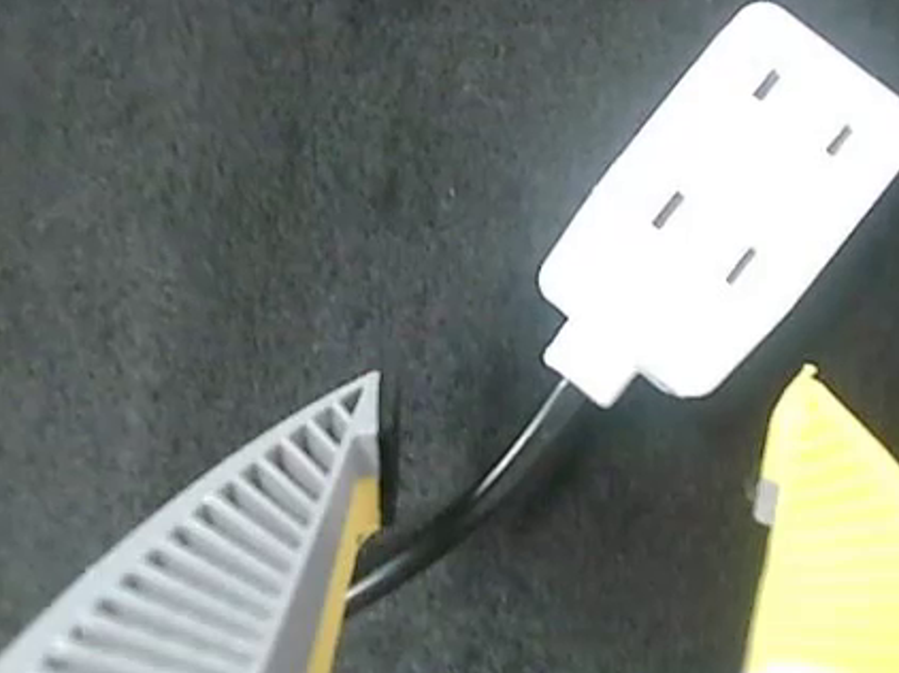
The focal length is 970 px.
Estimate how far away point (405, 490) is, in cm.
15.0
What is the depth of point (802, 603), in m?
0.089
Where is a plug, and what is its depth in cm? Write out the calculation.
Pixel: (770, 150)
Endpoints: (581, 388), (844, 56)
Apparent size = √((844 − 581)² + (388 − 56)²) = 424 px
Actual size ≈ 5.6 cm
Distance = focal length × actual size / apparent size = 970 × 5.6 / 424 = 12.8 cm
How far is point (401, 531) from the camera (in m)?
0.150
